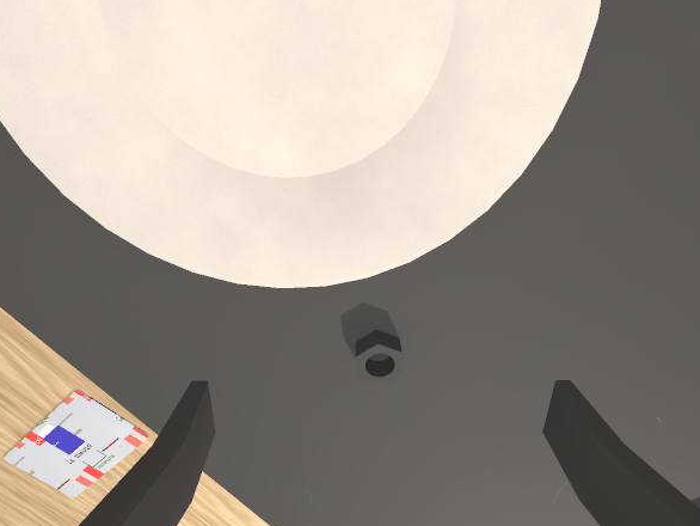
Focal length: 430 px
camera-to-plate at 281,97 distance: 0.191 m
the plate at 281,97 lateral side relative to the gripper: left
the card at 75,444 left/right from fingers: left by 0.183 m
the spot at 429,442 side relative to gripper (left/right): right
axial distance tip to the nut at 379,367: 0.120 m
